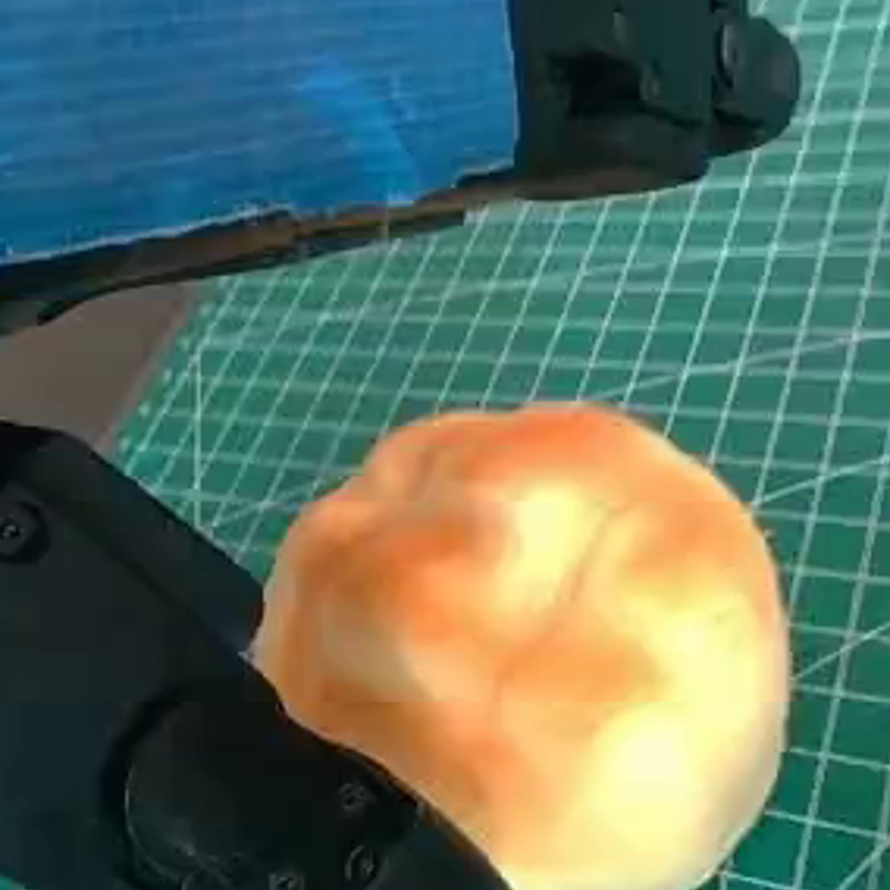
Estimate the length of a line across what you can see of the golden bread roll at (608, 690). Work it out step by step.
Actual span ≈ 7.1 cm
Opposite edges: (364, 469), (752, 820)
Apparent span = √((752 - 364)² + (820 - 469)²) = 523 px
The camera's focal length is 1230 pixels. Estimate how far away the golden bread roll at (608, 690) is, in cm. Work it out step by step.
Depth = focal length × actual span / apparent span = 1230 × 7.1 / 523 = 16.7 cm
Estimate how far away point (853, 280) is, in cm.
23.2
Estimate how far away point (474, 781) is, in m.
0.146
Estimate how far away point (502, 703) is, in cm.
14.8
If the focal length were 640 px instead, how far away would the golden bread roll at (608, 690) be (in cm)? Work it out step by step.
Depth = focal length × actual span / apparent span = 640 × 7.1 / 523 = 8.7 cm
